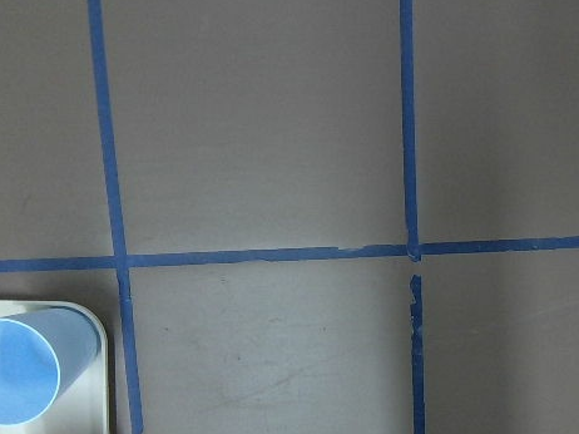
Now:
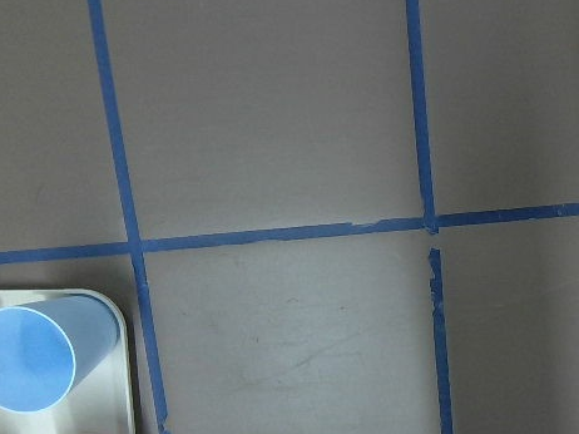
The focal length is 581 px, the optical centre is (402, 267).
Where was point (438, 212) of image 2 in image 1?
[421, 241]
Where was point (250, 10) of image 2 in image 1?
[249, 39]
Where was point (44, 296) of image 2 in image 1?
[25, 308]
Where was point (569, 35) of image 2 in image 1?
[550, 82]
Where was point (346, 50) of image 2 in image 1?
[340, 83]
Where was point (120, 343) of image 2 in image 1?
[100, 356]
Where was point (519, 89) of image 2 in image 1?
[502, 129]
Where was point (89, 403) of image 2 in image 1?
[65, 416]
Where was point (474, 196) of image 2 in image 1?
[455, 227]
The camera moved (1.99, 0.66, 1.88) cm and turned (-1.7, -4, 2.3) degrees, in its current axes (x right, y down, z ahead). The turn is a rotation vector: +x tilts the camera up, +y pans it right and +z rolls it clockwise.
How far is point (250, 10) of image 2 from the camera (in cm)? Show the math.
Same point in image 1: (249, 39)
Lens distortion: small
Corrected for the turn = (249, 39) rotated by (1.7, 4, -2.3) degrees = (281, 28)
Parallax in x = 281 − 250 = 31 px
Pixels from centre = 281 − 402 = -121 px
Depth = (focal length × move right − pixels from centre × move ahead) ÷ parallax = (581 × 1.99 − (-121) × 1.88) ÷ 31 = (1156.19 − (-227.48)) ÷ 31 = 1383.67 ÷ 31 = 44.6 cm
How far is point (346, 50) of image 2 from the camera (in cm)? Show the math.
Same point in image 1: (340, 83)
Lens distortion: small
Corrected for the turn = (340, 83) rotated by (1.7, 4, -2.3) degrees = (373, 67)
Parallax in x = 373 − 346 = 27 px
Pixels from centre = 373 − 402 = -29 px
Depth = (focal length × move right − pixels from centre × move ahead) ÷ parallax = (581 × 1.99 − (-29) × 1.88) ÷ 27 = (1156.19 − (-54.52)) ÷ 27 = 1210.71 ÷ 27 = 44.8 cm
